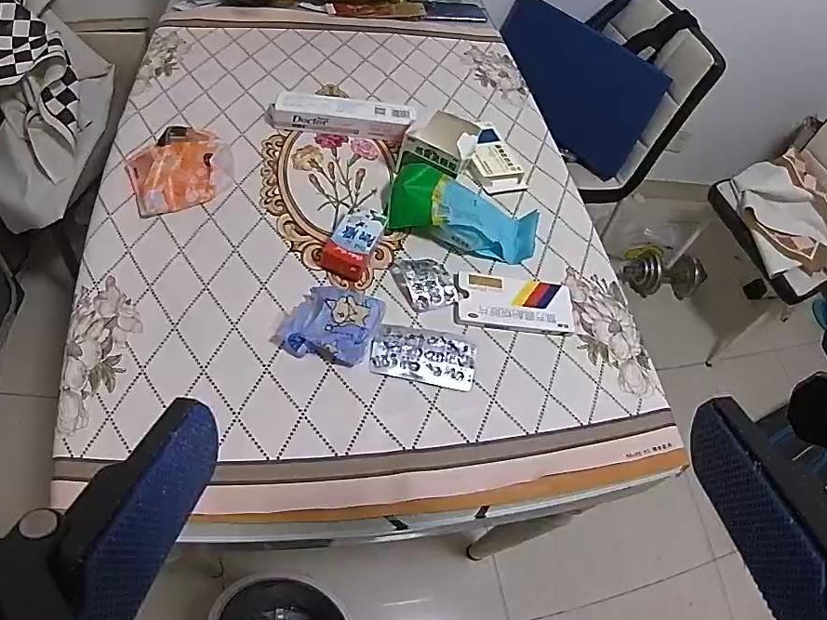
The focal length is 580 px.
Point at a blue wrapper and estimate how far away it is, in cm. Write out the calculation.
Location: (328, 324)
Edges: (290, 313), (372, 340)
Apparent size = sqrt((372 - 290)^2 + (340 - 313)^2) = 86 px
Actual size ≈ 9.0 cm
Distance from the camera = focal length * actual size / apparent size = 580 * 9.0 / 86 = 60.7 cm
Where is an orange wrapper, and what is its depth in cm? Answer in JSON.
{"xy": [175, 176], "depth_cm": 66.6}
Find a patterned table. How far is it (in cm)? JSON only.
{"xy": [225, 309], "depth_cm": 57.6}
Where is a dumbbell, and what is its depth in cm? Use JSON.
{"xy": [661, 269], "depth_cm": 177.7}
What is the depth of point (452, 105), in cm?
91.3
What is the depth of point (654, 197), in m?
2.04
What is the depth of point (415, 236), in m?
0.71
